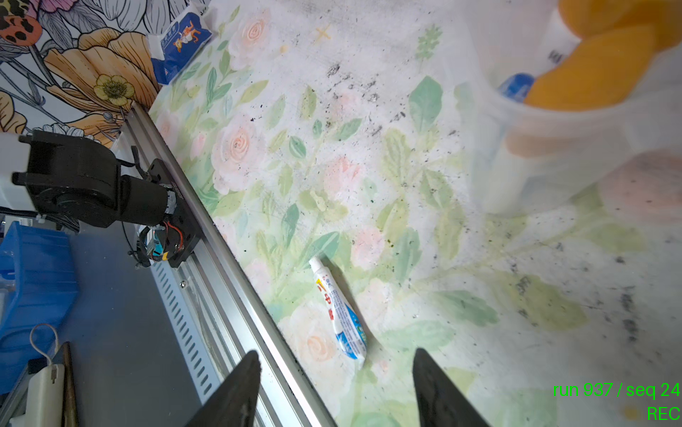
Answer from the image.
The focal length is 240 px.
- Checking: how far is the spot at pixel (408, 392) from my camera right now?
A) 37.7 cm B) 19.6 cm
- B) 19.6 cm
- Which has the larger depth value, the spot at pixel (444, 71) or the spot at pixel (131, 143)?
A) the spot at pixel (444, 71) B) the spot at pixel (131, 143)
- B) the spot at pixel (131, 143)
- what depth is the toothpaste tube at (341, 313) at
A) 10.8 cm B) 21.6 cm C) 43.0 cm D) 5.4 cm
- B) 21.6 cm
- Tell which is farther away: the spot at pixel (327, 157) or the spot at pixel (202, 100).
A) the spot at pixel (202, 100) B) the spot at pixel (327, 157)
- A) the spot at pixel (202, 100)
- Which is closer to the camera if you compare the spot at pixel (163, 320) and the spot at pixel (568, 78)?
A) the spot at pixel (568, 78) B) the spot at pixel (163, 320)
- A) the spot at pixel (568, 78)
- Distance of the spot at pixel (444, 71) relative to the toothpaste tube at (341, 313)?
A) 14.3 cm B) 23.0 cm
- B) 23.0 cm
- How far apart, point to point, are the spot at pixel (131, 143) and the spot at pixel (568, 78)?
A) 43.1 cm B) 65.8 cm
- B) 65.8 cm
